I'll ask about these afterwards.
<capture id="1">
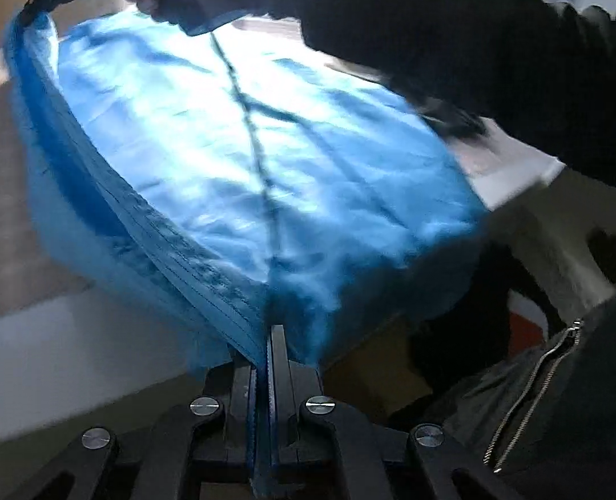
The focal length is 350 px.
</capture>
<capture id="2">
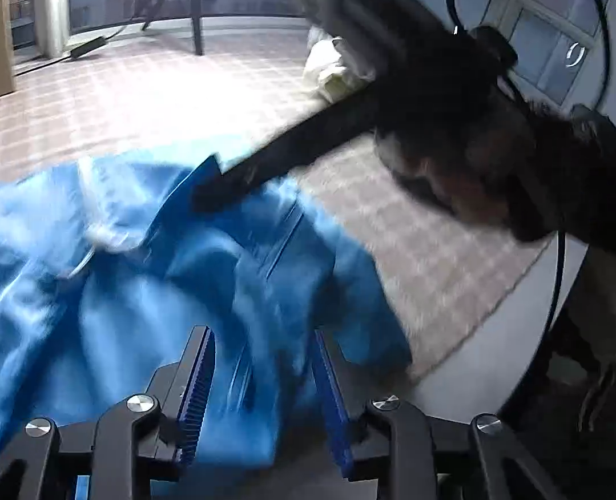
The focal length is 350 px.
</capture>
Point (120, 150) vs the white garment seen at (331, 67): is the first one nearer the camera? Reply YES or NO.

YES

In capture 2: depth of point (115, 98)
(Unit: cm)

34.9 centimeters or so.

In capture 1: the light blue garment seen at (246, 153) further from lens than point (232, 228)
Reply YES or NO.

YES

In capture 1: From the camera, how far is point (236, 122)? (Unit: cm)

I'd estimate 36.0 centimeters.

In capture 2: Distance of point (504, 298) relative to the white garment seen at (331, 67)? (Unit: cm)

Best guess: 34.6 centimeters.

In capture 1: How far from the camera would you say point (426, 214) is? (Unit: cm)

About 37.3 centimeters.

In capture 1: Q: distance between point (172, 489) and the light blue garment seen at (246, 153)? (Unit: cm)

Roughly 31.4 centimeters.

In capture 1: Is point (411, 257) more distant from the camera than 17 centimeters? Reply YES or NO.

YES

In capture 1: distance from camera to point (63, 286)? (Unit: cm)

Its depth is about 18.0 centimeters.

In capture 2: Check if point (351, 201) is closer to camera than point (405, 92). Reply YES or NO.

NO

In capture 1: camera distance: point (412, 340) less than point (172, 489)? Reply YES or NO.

NO

